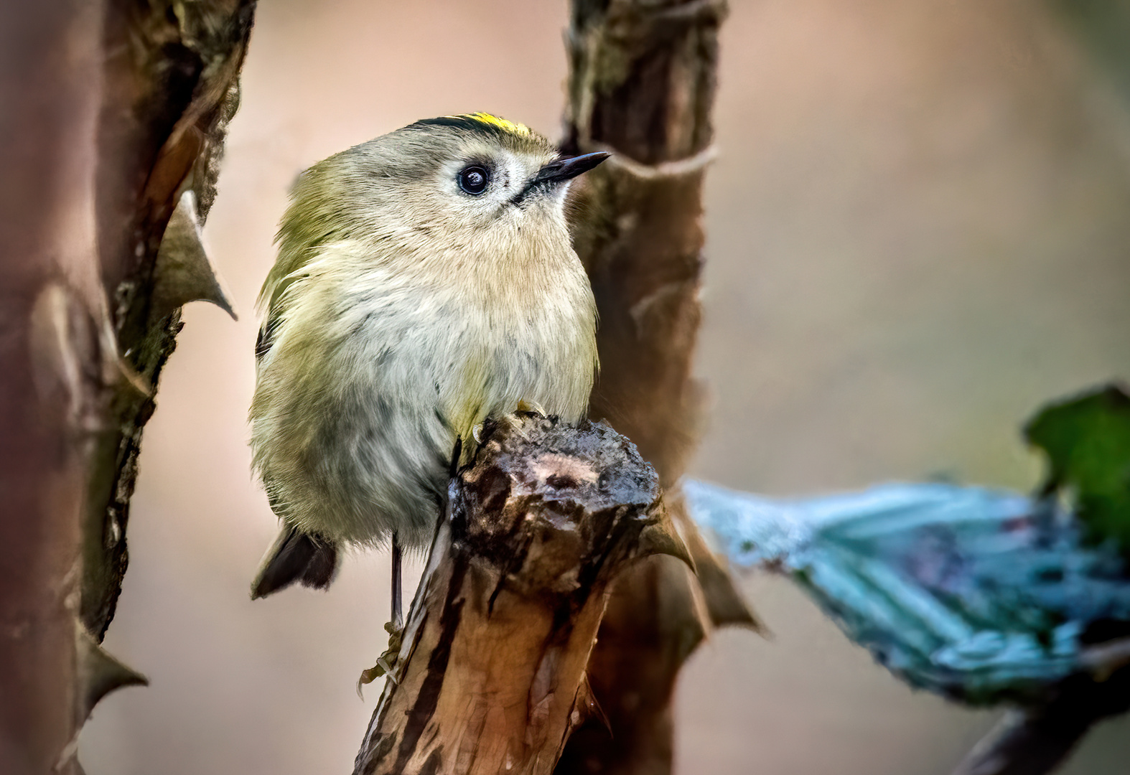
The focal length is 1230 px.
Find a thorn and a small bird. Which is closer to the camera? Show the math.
Thorn: pixel (60, 350), depth ≈ 11.9 cm
Small bird: pixel (413, 330), depth ≈ 15.5 cm
Compare the depths: 11.9 < 15.5
Closer: thorn
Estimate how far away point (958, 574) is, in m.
0.192
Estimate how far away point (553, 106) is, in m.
0.189
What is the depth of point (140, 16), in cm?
12.3
